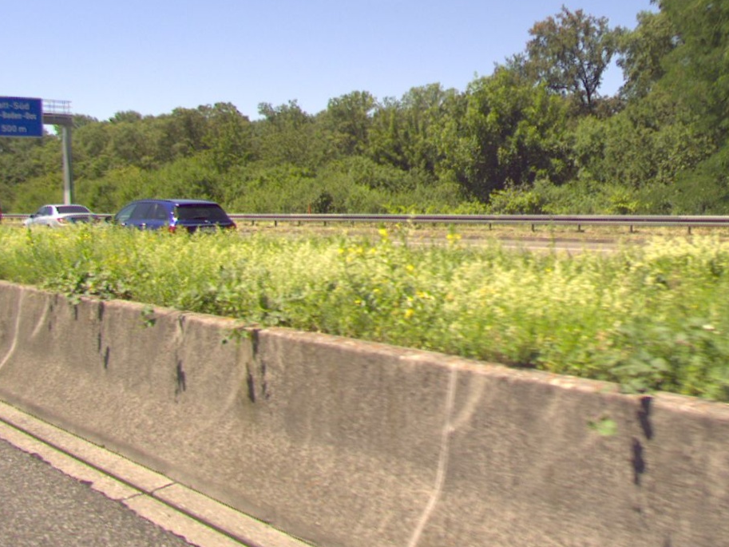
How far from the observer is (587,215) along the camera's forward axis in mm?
28933

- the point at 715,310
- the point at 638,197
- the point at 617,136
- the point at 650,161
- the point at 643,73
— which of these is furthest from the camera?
the point at 643,73

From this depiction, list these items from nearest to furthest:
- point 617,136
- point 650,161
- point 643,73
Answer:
point 650,161 → point 617,136 → point 643,73

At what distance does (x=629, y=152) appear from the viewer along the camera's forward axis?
31131 mm

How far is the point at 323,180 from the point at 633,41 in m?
36.3

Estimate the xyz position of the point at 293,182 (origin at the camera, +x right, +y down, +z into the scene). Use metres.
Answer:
(-3.85, -5.02, 45.64)

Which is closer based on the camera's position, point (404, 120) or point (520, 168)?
point (520, 168)

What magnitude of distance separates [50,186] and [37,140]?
23647 millimetres

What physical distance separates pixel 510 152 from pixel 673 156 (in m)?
7.04

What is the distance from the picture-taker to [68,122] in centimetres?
6208

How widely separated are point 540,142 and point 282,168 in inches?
1096

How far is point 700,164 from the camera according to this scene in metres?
24.7

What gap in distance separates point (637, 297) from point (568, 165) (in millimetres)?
30829

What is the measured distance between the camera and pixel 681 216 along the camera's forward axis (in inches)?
992

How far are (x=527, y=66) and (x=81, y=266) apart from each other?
71418 millimetres

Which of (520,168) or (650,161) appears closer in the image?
(650,161)

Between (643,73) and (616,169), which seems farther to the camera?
(643,73)

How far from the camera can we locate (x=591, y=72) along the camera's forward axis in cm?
7408

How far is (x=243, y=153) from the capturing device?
5956 centimetres

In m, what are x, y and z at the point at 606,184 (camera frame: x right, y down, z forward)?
(9.61, -3.41, 30.46)

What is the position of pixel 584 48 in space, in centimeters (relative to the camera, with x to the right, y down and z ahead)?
(2012, -1997, 6945)

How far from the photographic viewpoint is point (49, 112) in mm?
62201

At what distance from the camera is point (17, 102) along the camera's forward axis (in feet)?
196
